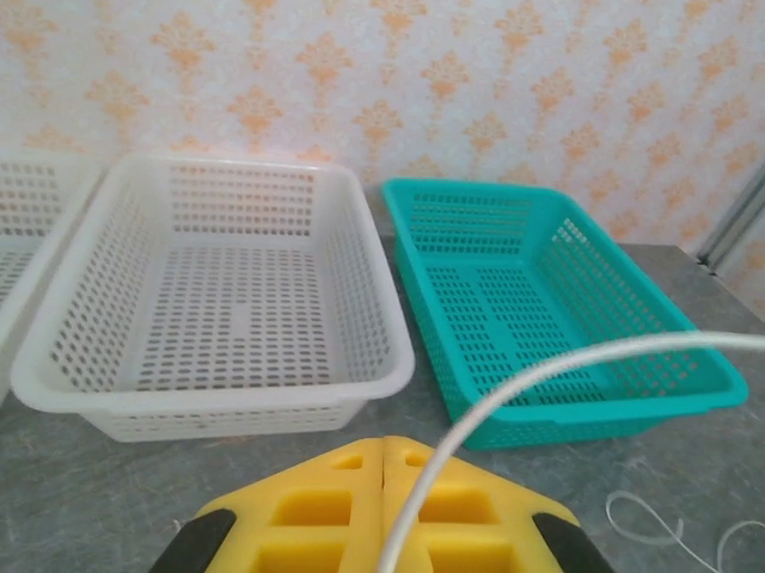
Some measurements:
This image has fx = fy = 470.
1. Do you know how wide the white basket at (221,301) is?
26.3 centimeters.
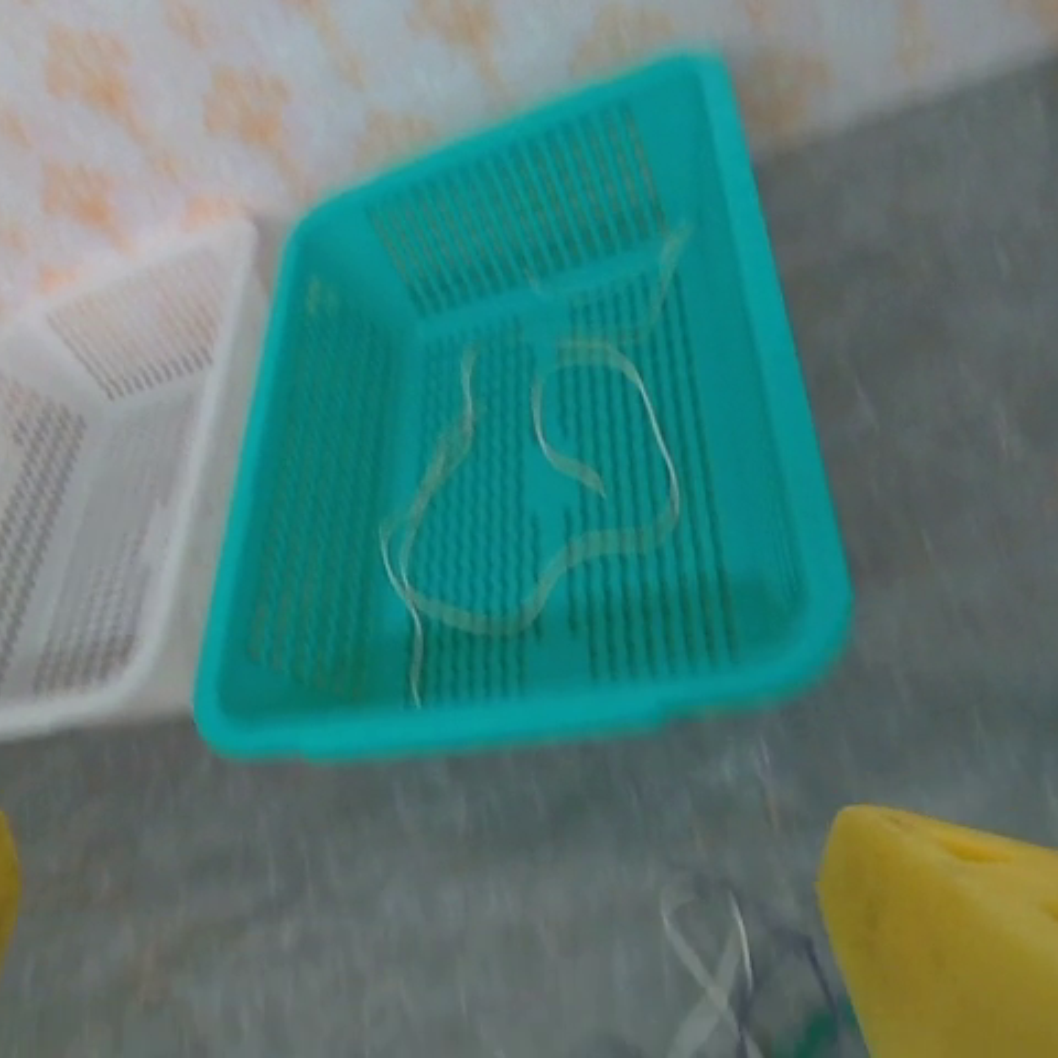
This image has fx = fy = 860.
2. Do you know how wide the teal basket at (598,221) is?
25.8 centimeters.
